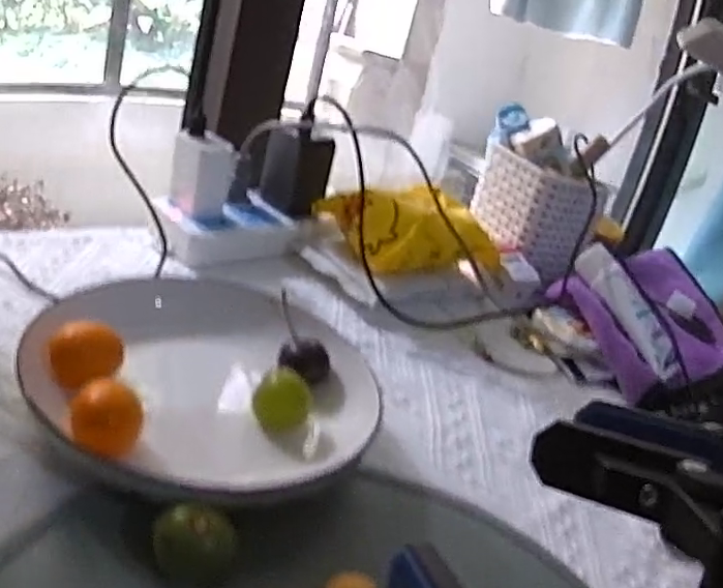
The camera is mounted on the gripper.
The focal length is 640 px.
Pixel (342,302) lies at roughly 18.3 inches from the camera.
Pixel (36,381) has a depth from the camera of 9.9 inches.
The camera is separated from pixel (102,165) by 69.1 inches.
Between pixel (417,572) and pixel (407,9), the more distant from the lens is pixel (407,9).
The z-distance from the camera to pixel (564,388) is 18.0 inches.
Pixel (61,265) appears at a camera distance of 15.6 inches.
